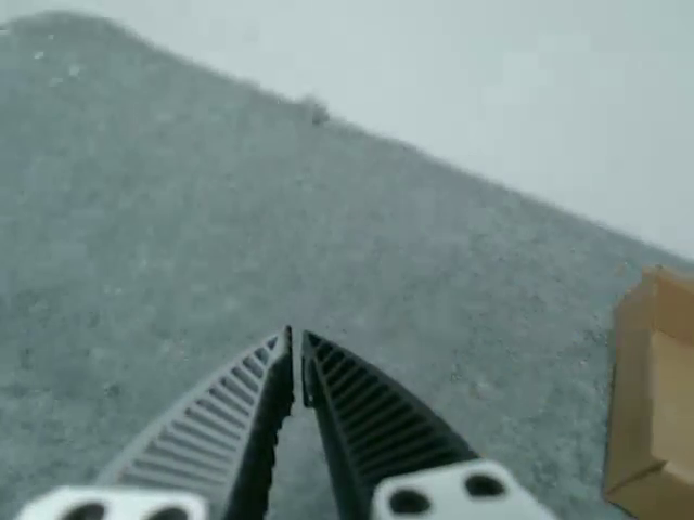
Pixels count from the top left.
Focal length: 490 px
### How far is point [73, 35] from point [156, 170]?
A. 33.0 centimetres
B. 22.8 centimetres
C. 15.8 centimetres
B. 22.8 centimetres

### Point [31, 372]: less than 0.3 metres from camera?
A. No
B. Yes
B. Yes

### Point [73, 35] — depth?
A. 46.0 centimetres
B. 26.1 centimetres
A. 46.0 centimetres

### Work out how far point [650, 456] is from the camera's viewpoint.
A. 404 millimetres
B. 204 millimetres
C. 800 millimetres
B. 204 millimetres

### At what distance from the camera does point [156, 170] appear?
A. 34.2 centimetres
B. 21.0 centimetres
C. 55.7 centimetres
A. 34.2 centimetres

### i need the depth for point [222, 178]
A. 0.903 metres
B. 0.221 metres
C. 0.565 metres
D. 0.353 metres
D. 0.353 metres

